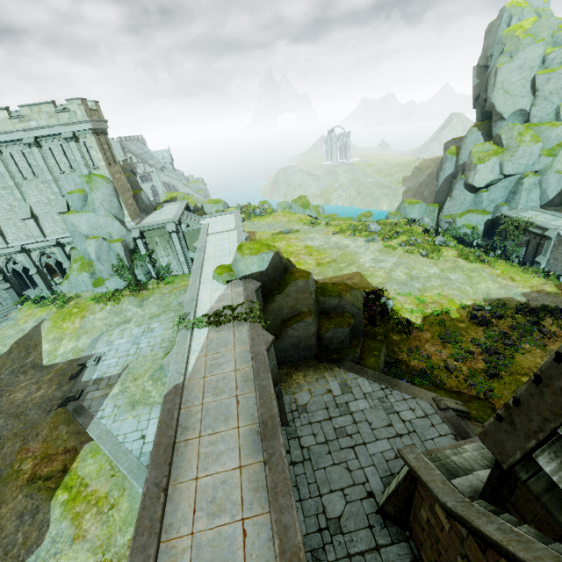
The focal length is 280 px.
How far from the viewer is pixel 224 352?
42.0ft

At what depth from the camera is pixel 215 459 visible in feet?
28.6

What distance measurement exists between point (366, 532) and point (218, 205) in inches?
1765

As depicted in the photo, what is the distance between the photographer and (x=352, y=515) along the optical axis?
10.9 m

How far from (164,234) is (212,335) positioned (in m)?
18.7

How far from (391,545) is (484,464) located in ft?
16.4

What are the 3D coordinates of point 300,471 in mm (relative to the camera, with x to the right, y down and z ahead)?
(879, 8496, 12500)

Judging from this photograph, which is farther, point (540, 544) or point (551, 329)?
point (551, 329)

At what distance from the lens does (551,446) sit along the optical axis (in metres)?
4.98

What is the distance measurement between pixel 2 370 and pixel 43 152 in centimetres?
1837

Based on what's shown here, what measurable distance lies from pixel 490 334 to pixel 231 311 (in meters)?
17.7

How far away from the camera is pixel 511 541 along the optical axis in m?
5.12

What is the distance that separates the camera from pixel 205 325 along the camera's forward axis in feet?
46.7

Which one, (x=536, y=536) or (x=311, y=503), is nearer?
(x=536, y=536)

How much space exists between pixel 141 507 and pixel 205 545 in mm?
2071

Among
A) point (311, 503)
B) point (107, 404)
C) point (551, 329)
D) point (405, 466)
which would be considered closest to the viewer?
point (405, 466)

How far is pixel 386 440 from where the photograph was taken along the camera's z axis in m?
13.2

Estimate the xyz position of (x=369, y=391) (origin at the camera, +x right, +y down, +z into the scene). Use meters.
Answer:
(4.89, 6.11, 15.59)

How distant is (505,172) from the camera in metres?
28.1

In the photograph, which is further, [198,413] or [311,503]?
[311,503]

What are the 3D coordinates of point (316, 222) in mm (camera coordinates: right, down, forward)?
(5023, -8248, 39688)

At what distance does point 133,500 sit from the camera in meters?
13.2

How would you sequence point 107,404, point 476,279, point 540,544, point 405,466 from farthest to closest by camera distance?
1. point 476,279
2. point 107,404
3. point 405,466
4. point 540,544
